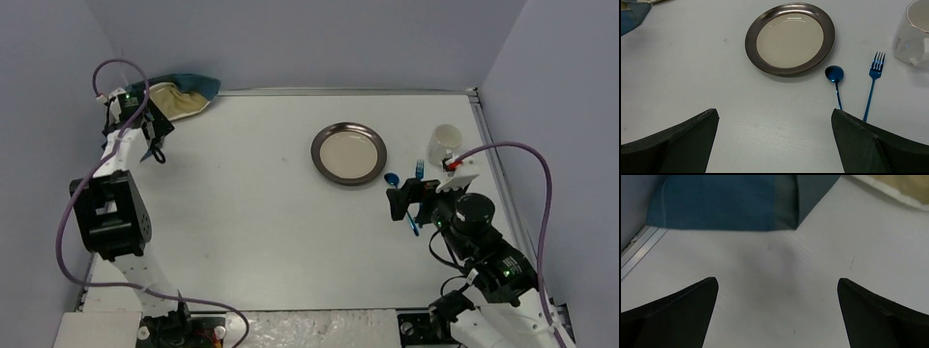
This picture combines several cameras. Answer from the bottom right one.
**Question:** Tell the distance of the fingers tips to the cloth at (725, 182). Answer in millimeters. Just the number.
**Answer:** 132

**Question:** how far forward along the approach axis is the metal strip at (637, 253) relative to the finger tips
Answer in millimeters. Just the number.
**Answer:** 69

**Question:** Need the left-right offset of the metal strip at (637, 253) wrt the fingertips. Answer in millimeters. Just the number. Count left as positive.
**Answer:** 165

